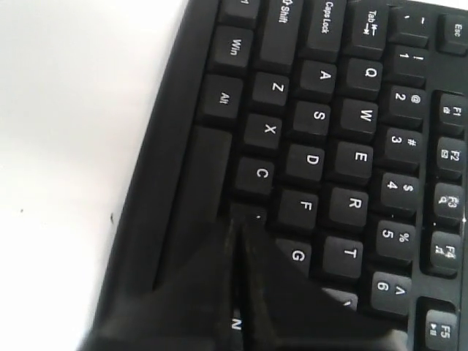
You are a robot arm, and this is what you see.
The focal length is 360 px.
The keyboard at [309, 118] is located 67 millimetres from the end effector's fingertips.
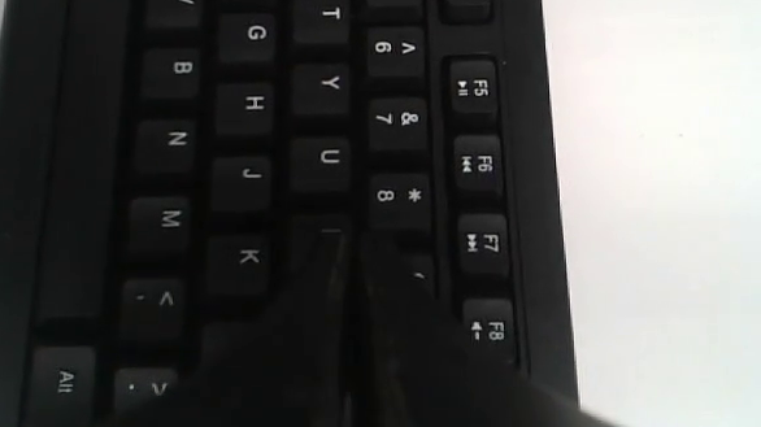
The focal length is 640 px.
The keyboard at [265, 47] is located 74 millimetres from the end effector's fingertips.
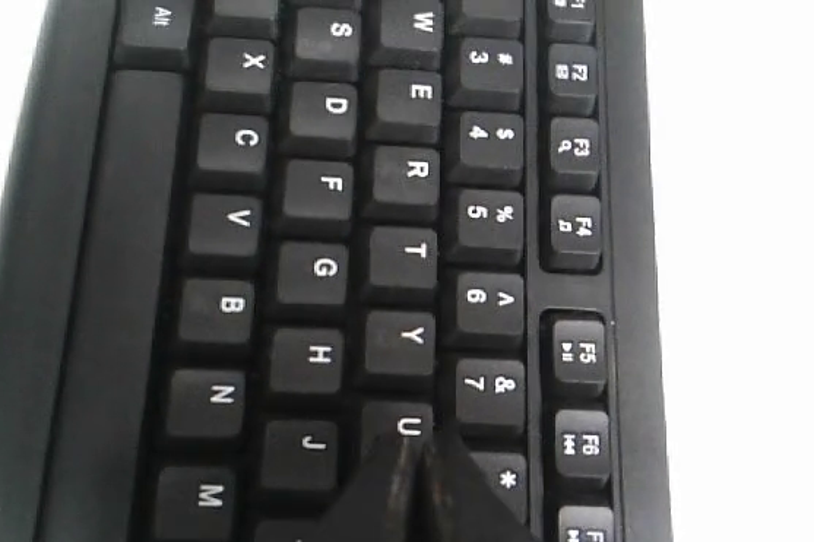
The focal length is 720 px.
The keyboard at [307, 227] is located 70 millimetres from the end effector's fingertips.
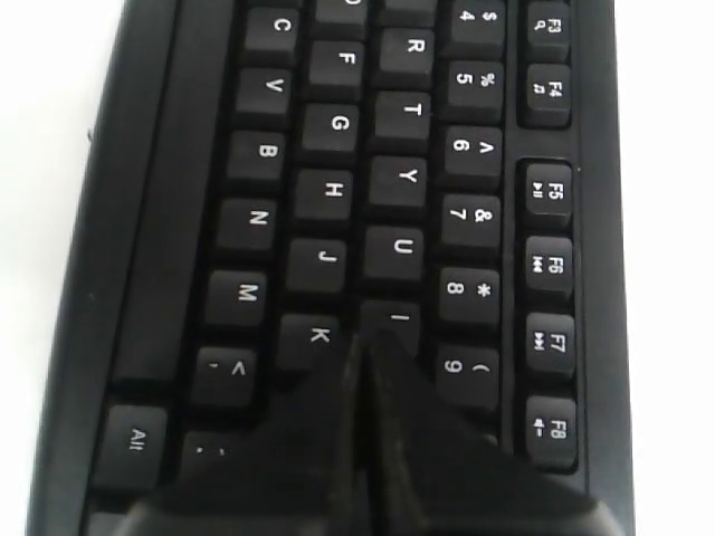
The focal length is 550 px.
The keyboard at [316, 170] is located 60 millimetres from the end effector's fingertips.
